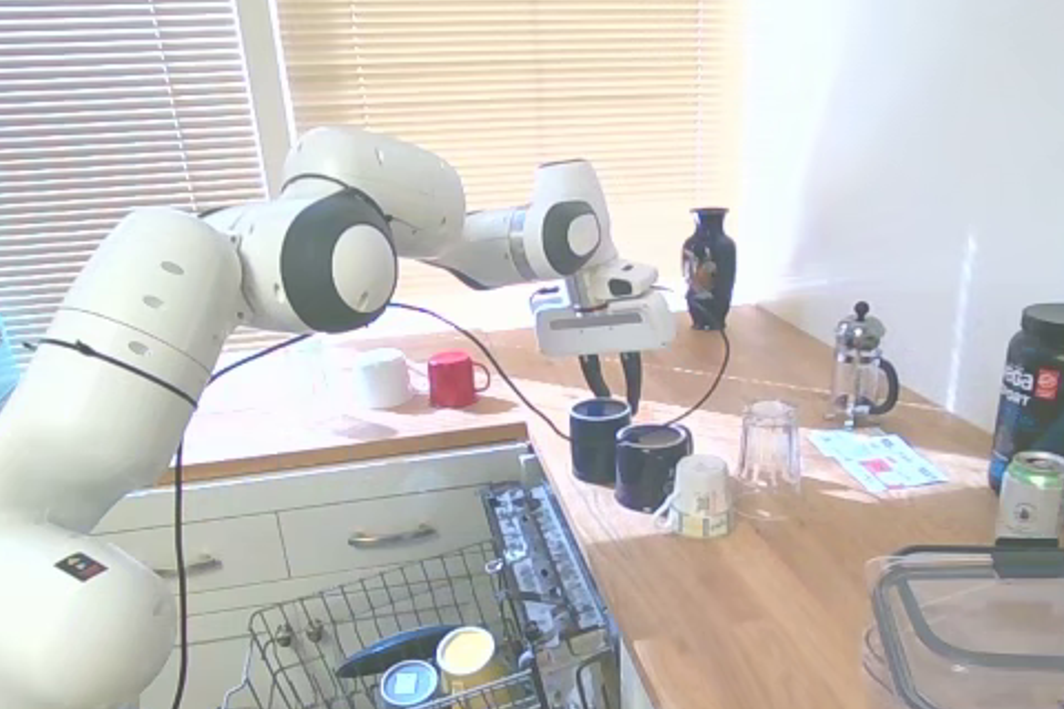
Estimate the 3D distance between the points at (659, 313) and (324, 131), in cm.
49.4
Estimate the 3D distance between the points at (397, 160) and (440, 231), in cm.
8.2
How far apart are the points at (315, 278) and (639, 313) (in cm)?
54.5
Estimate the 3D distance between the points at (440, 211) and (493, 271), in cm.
23.9
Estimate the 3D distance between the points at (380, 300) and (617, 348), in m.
0.508
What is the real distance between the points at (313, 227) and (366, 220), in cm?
4.5
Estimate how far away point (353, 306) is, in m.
0.684
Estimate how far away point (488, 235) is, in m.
1.040
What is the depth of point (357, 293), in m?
0.680
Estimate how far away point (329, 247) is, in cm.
65.9
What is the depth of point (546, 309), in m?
1.186
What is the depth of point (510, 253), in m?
1.028
